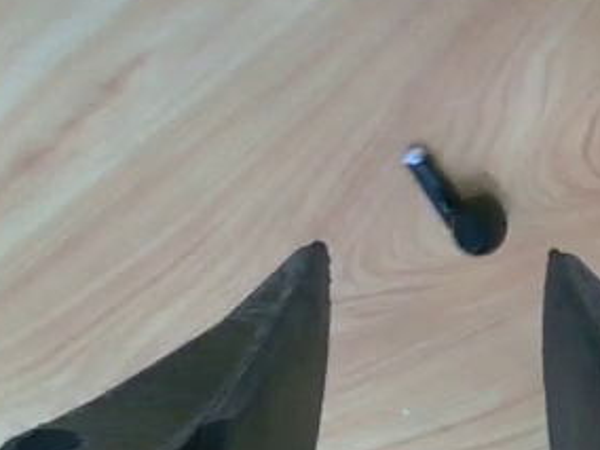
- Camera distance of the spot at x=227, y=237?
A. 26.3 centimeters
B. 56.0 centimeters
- A. 26.3 centimeters
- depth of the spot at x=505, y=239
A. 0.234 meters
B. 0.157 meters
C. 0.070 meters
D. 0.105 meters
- A. 0.234 meters
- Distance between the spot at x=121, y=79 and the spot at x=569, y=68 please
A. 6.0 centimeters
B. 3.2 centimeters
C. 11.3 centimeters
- C. 11.3 centimeters
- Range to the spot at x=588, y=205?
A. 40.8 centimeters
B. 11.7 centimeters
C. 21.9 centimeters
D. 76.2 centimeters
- C. 21.9 centimeters
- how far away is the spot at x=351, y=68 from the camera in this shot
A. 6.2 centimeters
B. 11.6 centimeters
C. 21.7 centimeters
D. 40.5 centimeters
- C. 21.7 centimeters
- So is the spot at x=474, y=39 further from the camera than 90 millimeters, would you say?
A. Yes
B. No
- A. Yes
